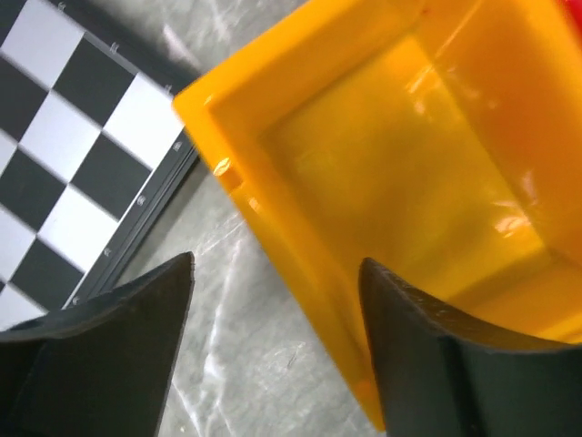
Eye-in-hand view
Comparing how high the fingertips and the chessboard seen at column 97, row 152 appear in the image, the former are lower.
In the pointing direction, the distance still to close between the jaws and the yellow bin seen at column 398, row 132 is 7.4 cm.
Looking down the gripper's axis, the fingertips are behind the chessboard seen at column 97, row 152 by 6.6 cm.
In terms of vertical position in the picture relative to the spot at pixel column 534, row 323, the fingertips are further up.
